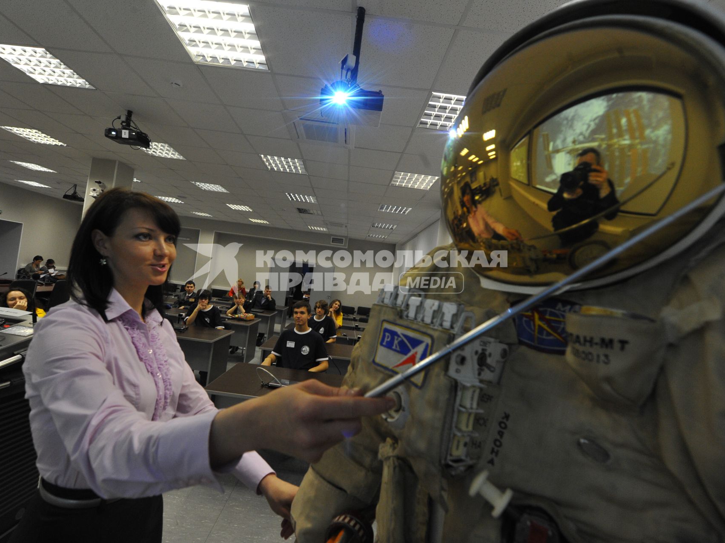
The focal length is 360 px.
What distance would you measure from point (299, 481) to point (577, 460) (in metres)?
2.71

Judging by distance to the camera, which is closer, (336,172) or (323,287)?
(336,172)

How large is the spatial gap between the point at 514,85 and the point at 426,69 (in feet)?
7.77

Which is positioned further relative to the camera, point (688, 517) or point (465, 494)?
point (465, 494)

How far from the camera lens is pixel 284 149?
4.45 m

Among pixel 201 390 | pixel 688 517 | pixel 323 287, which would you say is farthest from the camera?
pixel 323 287

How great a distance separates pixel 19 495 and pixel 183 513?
2.97ft

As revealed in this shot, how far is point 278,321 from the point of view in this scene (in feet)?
33.6

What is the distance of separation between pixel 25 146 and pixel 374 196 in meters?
6.00

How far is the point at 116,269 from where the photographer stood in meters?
0.90

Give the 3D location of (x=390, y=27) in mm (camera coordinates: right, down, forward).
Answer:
(158, -1448, 2139)

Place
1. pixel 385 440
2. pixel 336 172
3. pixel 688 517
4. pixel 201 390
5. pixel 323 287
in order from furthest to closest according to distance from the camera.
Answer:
1. pixel 323 287
2. pixel 336 172
3. pixel 201 390
4. pixel 385 440
5. pixel 688 517

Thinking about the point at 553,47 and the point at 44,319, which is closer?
the point at 553,47

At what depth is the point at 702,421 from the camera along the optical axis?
34cm

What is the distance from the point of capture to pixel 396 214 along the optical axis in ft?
22.4

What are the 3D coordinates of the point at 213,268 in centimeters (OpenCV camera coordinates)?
(-589, -11, 1378)

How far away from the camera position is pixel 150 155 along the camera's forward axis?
5445mm

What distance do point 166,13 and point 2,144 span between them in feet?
20.0

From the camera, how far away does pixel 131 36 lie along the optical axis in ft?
8.11

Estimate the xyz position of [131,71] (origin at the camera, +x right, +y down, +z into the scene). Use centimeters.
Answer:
(-197, -171, 296)

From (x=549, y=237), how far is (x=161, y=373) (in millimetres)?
915

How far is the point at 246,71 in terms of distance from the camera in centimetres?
277

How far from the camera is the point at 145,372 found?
0.83 metres
